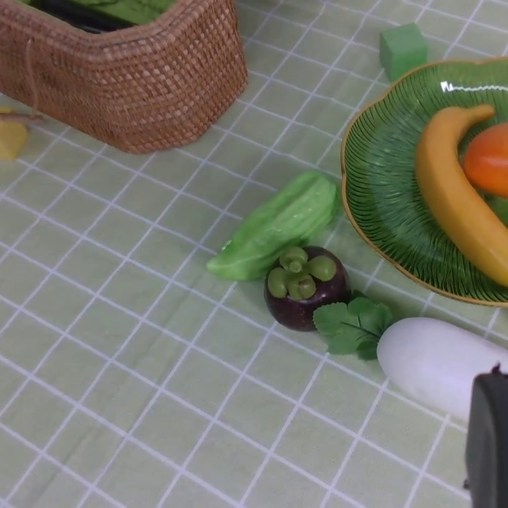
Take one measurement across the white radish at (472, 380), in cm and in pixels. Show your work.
True size ≈ 5.4 cm
Endpoints: (457, 417), (489, 342)
Size in pixels = √((489 − 457)² + (417 − 342)²) = 82 px
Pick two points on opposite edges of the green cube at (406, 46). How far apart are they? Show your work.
True size ≈ 4.6 cm
Endpoints: (379, 61), (424, 38)
Size in pixels = √((424 − 379)² + (61 − 38)²) = 51 px
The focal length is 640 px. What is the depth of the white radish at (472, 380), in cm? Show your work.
Depth = focal length × true size / size in pixels = 640 × 5.4 / 82 = 42.1 cm
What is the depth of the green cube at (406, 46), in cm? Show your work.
Depth = focal length × true size / size in pixels = 640 × 4.6 / 51 = 57.7 cm
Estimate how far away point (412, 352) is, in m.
0.428
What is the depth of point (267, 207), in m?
0.500
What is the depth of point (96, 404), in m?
0.477
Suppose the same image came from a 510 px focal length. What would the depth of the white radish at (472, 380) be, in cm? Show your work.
Depth = focal length × true size / size in pixels = 510 × 5.4 / 82 = 33.6 cm
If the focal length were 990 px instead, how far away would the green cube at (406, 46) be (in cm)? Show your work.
Depth = focal length × true size / size in pixels = 990 × 4.6 / 51 = 89.3 cm
